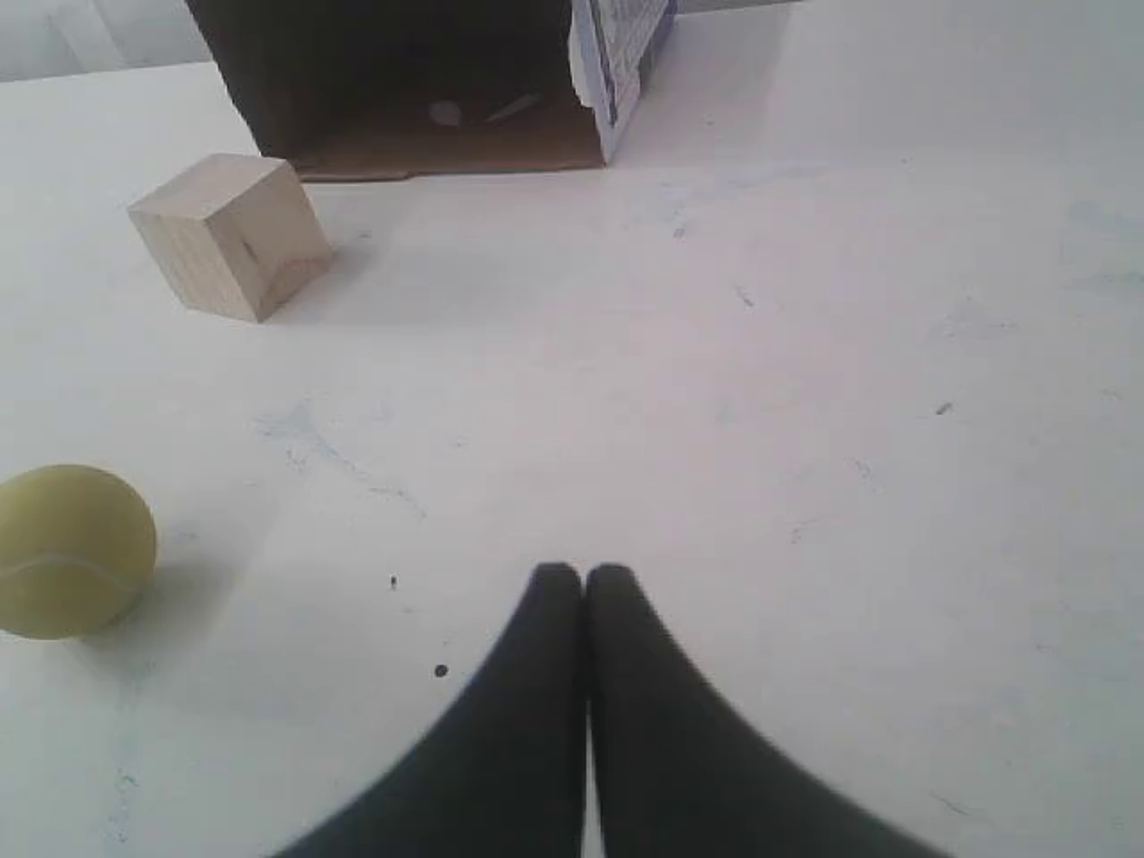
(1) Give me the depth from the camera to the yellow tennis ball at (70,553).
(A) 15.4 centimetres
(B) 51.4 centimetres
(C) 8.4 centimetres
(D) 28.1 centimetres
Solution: D
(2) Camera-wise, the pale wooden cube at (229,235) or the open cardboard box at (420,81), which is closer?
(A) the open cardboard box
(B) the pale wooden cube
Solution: B
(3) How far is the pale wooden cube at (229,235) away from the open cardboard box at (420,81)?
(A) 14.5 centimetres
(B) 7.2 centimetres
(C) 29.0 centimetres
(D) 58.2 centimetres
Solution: C
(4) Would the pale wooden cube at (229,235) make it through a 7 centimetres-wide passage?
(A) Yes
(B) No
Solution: B
